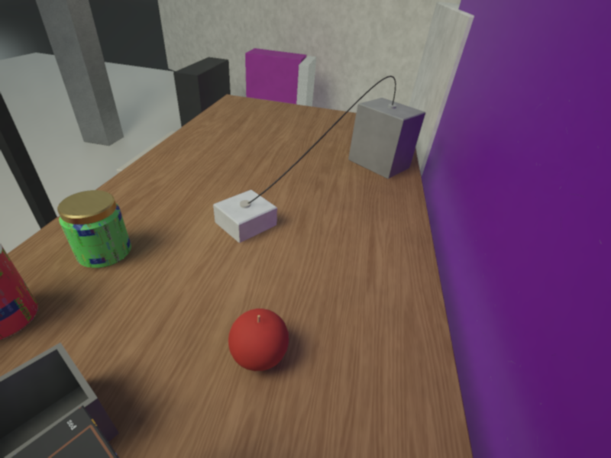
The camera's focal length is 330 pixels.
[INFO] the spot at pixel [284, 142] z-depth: 0.938 m.
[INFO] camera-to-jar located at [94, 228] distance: 0.464 m.
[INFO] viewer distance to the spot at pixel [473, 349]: 0.496 m.
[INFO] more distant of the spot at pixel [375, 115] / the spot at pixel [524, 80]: The spot at pixel [375, 115].
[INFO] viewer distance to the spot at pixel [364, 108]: 0.781 m.
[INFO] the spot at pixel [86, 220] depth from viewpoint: 0.456 m.
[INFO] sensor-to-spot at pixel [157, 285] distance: 0.493 m.
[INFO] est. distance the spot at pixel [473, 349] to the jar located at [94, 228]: 0.572 m.
